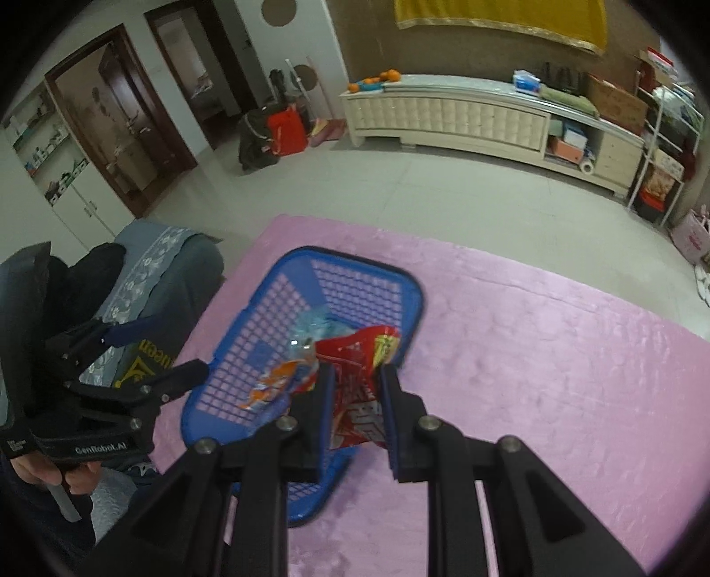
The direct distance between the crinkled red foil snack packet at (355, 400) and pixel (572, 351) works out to 32 cm.
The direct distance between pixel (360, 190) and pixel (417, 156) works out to 40 cm.
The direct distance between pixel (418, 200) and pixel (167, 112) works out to 236 cm.
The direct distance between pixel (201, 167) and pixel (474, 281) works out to 266 cm.
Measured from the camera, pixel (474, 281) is 36 cm away.
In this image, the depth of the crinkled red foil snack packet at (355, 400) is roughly 12 cm.
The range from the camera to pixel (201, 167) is 206 cm.
